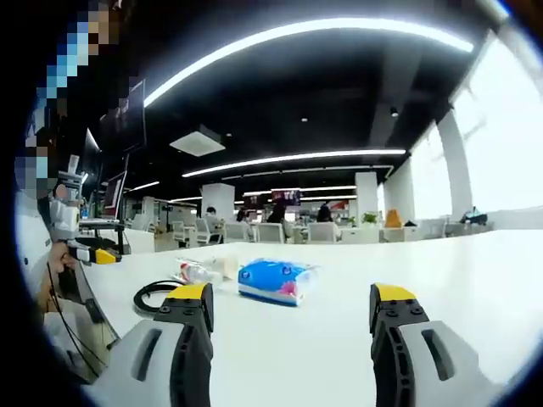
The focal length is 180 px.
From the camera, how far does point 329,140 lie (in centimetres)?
424.8

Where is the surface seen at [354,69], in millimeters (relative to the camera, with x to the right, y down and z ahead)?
(1005, -2077, 1996)

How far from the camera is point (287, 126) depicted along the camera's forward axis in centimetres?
368.5

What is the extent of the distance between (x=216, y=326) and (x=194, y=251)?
0.741 meters

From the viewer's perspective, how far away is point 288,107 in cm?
304.5

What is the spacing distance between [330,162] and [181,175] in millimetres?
4878

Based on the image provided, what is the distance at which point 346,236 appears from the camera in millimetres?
3401

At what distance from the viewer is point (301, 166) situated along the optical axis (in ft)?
18.269

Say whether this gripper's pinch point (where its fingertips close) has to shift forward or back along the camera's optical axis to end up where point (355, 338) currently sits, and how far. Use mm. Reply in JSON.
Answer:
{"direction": "forward", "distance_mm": 50}

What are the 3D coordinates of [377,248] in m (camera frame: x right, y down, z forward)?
(0.512, 0.238, 0.912)

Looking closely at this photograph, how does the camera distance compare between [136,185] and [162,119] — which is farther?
[136,185]

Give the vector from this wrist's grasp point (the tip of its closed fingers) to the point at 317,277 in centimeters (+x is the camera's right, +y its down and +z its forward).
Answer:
(7.3, 14.5, 34.3)

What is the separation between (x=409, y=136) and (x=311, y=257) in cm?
462.7

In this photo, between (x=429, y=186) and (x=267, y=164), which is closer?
(x=429, y=186)

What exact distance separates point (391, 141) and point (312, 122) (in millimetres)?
2279

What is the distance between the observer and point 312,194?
562.8 cm

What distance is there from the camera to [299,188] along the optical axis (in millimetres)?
5585

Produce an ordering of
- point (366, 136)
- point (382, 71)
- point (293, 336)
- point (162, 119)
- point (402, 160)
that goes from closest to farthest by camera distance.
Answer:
point (293, 336) → point (382, 71) → point (162, 119) → point (366, 136) → point (402, 160)

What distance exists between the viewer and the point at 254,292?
330 millimetres

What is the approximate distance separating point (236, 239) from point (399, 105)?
446.8 cm

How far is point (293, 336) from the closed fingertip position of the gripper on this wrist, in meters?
0.143

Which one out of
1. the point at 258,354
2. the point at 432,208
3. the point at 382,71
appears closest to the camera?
the point at 258,354

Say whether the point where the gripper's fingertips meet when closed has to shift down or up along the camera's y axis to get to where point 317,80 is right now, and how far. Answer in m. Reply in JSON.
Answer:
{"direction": "up", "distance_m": 2.062}

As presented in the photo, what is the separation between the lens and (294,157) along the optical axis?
4.778 meters

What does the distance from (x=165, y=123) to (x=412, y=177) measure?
634.9cm

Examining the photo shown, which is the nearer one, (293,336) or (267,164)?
(293,336)

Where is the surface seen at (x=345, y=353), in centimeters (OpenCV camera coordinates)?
(6.8, 17.4, 15.1)
